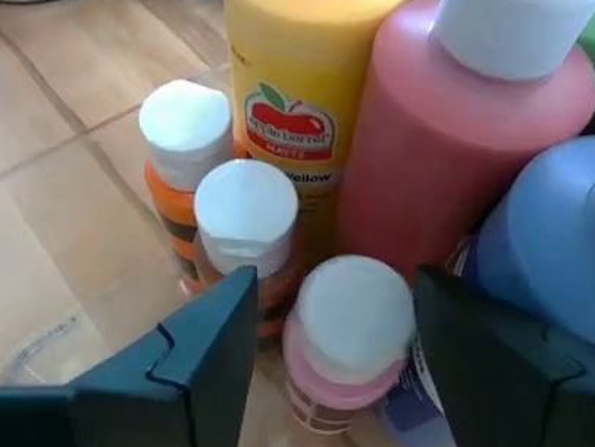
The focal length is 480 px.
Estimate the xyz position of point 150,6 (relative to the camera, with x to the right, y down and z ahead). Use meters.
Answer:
(-0.099, -0.147, 0.318)

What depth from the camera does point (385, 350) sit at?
108 mm

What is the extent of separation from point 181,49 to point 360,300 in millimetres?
242

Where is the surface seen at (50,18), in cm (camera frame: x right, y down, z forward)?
(-16.2, -13.4, 30.7)

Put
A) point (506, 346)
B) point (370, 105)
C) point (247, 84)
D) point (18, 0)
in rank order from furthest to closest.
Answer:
point (18, 0), point (247, 84), point (370, 105), point (506, 346)

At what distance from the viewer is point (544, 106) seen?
0.091 metres

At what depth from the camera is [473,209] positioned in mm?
111

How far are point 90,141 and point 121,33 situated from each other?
3.54 inches

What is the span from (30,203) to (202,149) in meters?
0.150

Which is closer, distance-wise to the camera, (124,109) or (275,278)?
(275,278)

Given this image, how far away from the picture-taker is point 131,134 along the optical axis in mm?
263

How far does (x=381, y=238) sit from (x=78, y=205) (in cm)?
16.8

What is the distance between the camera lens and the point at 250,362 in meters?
0.099

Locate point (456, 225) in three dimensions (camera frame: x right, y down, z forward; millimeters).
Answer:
(40, 0, 119)

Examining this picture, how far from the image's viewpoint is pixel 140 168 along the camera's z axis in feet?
0.827

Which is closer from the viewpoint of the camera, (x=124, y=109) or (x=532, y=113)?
(x=532, y=113)

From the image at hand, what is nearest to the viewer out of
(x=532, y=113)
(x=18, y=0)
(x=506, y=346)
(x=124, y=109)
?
(x=506, y=346)

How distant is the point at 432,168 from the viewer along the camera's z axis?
0.343 feet

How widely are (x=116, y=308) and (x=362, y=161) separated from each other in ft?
0.464

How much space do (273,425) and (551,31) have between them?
0.552ft

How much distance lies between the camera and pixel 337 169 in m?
0.157

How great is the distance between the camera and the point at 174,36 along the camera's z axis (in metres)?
0.305

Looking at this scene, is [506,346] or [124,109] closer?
[506,346]
